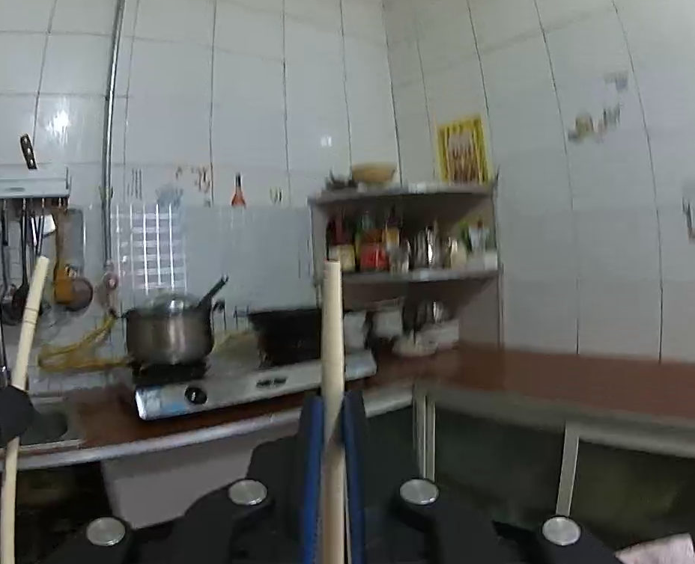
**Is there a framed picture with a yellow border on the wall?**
Yes, there is.

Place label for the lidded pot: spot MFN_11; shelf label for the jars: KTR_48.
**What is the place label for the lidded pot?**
Spot MFN_11

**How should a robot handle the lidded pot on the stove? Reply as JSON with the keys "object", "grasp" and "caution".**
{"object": "lidded pot", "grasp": "hold it by the handle and keep it level", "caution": "it may be hot, so avoid touching the metal sides"}

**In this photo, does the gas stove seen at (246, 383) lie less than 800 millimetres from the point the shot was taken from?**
Nope.

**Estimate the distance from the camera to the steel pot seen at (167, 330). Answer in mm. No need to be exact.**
1090 millimetres.

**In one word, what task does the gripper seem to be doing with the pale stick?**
Holding

